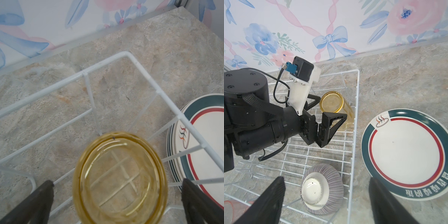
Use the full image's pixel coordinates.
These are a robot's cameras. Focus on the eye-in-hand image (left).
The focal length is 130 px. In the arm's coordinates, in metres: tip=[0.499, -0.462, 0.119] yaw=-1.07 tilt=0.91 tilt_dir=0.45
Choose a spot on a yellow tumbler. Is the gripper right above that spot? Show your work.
Yellow tumbler: at (120, 195)
Going straight down, the gripper lands at: (109, 183)
Offset right in the picture ≈ 0.017 m
Offset up in the picture ≈ -0.015 m
Picture right, in the arm's axes = (cos(yaw), sin(yaw)) = (cos(-1.07), sin(-1.07)) = (0.480, -0.877)
Picture up, in the arm's axes = (-sin(yaw), cos(yaw)) = (0.877, 0.480)
Move = offset right × picture right + offset up × picture up = 0.017 × (0.480, -0.877) + (-0.015) × (0.877, 0.480) = (-0.005, -0.022) m
New position = tip + move = (0.499, -0.462) + (-0.005, -0.022) = (0.494, -0.484) m
Distance to move = √((-0.005)² + (-0.022)²) = 0.023 m
Lined up (within 0.02 m)? 0.023 ≥ 0.02, so no
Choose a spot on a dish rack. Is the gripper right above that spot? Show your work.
Dish rack: at (167, 101)
Going straight down, the gripper lands at: (109, 183)
Offset right in the picture ≈ 0.044 m
Offset up in the picture ≈ 0.059 m
Picture right, in the arm's axes = (cos(yaw), sin(yaw)) = (cos(-1.07), sin(-1.07)) = (0.480, -0.877)
Picture up, in the arm's axes = (-sin(yaw), cos(yaw)) = (0.877, 0.480)
Move = offset right × picture right + offset up × picture up = 0.044 × (0.480, -0.877) + 0.059 × (0.877, 0.480) = (0.073, -0.010) m
New position = tip + move = (0.499, -0.462) + (0.073, -0.010) = (0.572, -0.472) m
Distance to move = √(0.073² + (-0.010)²) = 0.074 m
Lined up (within 0.02 m)? 0.074 ≥ 0.02, so no
